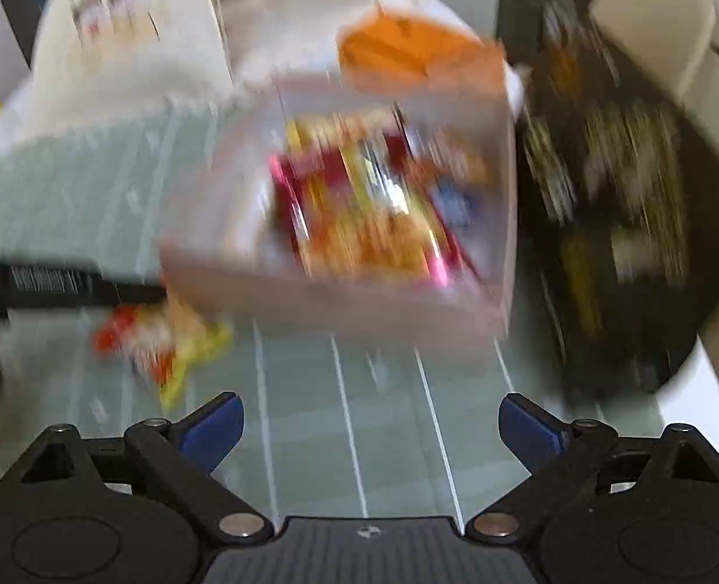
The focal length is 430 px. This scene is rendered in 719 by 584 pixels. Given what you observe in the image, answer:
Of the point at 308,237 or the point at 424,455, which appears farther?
the point at 308,237

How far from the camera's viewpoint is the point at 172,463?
2.80 inches

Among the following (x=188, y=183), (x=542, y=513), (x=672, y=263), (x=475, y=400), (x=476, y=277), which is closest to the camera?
(x=542, y=513)

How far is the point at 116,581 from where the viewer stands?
0.127ft

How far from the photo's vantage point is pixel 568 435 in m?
0.088

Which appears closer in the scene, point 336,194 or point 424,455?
point 424,455

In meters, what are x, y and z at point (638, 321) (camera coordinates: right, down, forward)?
(0.125, 0.013, 0.164)

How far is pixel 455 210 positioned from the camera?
283 millimetres

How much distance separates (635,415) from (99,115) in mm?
640

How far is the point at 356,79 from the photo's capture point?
0.316 m

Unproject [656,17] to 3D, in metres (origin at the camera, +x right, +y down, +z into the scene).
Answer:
(0.689, -0.648, 0.672)

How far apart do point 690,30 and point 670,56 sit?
0.087 metres

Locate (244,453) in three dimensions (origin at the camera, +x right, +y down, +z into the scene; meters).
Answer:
(-0.065, 0.091, 0.224)

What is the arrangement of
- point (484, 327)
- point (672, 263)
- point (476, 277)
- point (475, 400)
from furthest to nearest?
point (476, 277) → point (475, 400) → point (484, 327) → point (672, 263)

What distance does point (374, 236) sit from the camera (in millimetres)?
260

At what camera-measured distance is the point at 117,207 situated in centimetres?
35.1

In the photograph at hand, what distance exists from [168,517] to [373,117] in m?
0.313

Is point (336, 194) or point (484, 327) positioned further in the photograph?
point (336, 194)

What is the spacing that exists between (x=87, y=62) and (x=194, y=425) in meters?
0.571

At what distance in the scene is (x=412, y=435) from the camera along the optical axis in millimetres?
224

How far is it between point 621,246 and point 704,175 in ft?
0.208

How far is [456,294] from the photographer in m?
0.197

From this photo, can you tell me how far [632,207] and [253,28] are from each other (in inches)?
18.28
